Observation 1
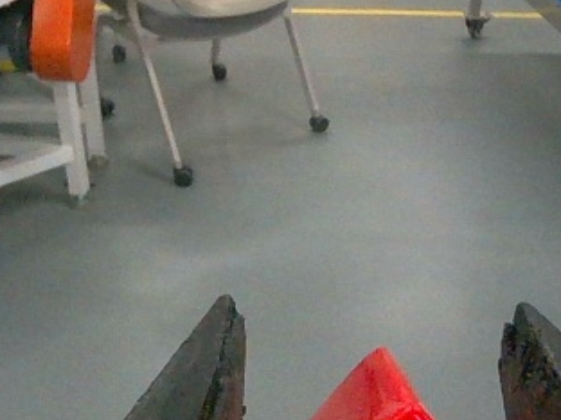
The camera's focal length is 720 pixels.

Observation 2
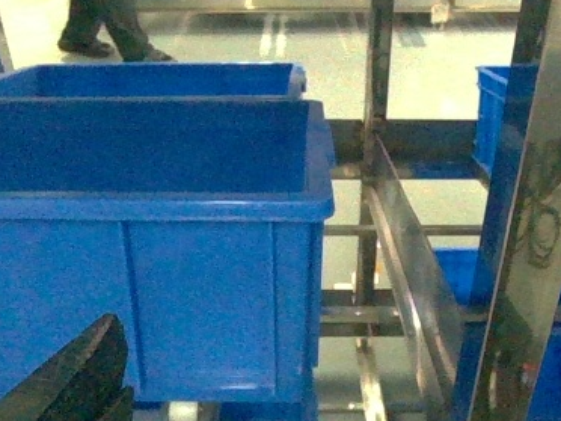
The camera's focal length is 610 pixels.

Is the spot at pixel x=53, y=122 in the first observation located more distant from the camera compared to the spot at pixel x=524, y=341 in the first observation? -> Yes
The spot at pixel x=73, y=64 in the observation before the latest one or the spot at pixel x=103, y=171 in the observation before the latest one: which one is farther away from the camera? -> From the camera's viewpoint, the farther of the spot at pixel x=73, y=64 in the observation before the latest one and the spot at pixel x=103, y=171 in the observation before the latest one is the spot at pixel x=103, y=171 in the observation before the latest one.
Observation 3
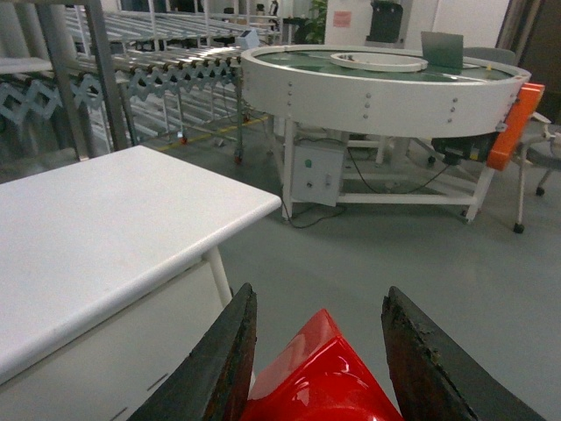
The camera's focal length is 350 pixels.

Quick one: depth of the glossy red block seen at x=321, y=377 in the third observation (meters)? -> Seen from the camera, the glossy red block seen at x=321, y=377 in the third observation lies at a depth of 0.08 m.
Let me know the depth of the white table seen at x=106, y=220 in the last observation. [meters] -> As far as I can tell, the white table seen at x=106, y=220 in the last observation is 0.63 m from the camera.
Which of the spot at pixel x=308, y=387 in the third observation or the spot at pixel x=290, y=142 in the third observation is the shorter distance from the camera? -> Comparing the spot at pixel x=308, y=387 in the third observation with the spot at pixel x=290, y=142 in the third observation, the nearer to the camera is the spot at pixel x=308, y=387 in the third observation.
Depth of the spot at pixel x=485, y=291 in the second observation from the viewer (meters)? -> The distance from the camera to the spot at pixel x=485, y=291 in the second observation is 0.34 m.
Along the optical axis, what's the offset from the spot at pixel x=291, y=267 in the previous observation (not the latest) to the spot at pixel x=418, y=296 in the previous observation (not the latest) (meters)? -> Compared with the spot at pixel x=291, y=267 in the previous observation (not the latest), the spot at pixel x=418, y=296 in the previous observation (not the latest) is farther from the lens by 0.23 m.
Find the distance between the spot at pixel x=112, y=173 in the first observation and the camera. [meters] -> The spot at pixel x=112, y=173 in the first observation sits 2.04 m from the camera.
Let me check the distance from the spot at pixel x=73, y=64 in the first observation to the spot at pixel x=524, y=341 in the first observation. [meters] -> distance from the spot at pixel x=73, y=64 in the first observation to the spot at pixel x=524, y=341 in the first observation is roughly 1.53 m
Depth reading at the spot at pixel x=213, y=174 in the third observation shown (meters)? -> The distance from the camera to the spot at pixel x=213, y=174 in the third observation shown comes out to 0.80 m.
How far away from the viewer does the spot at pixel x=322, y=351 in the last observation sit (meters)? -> The spot at pixel x=322, y=351 in the last observation is at a depth of 0.08 m.
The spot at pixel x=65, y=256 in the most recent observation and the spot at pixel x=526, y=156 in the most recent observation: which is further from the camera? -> Between the spot at pixel x=65, y=256 in the most recent observation and the spot at pixel x=526, y=156 in the most recent observation, the object deeper in the scene is the spot at pixel x=526, y=156 in the most recent observation.
